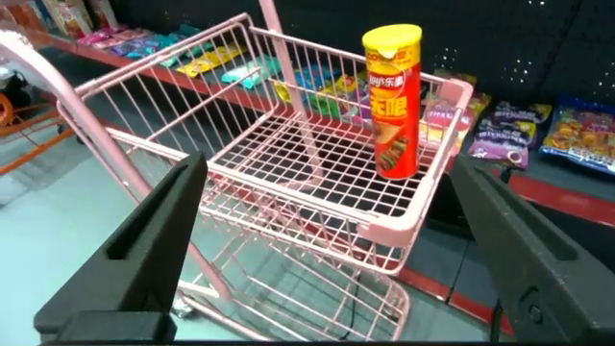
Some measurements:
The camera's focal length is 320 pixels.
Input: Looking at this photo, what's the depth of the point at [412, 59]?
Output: roughly 36.5 centimeters
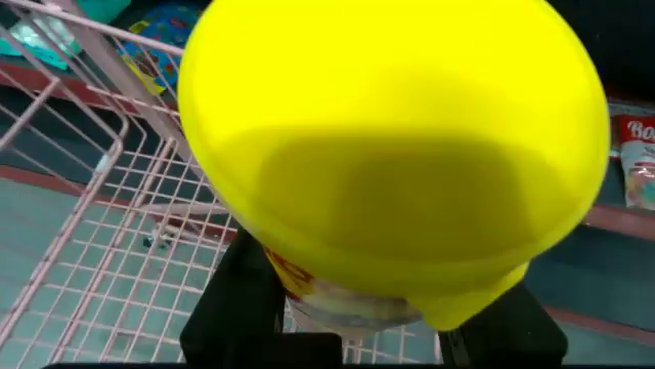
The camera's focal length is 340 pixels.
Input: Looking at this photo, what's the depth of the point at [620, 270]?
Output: roughly 87.6 centimeters
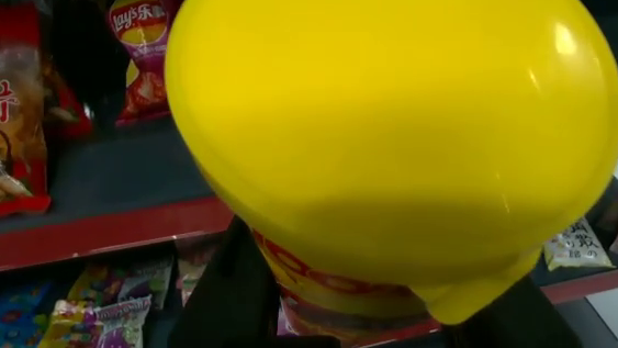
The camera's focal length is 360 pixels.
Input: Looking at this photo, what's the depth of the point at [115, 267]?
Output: roughly 81.7 centimeters
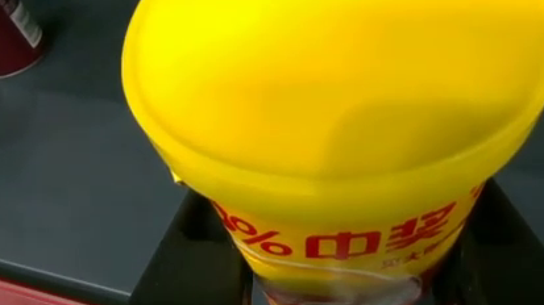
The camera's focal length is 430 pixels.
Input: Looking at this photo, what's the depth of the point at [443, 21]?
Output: roughly 5.9 centimeters
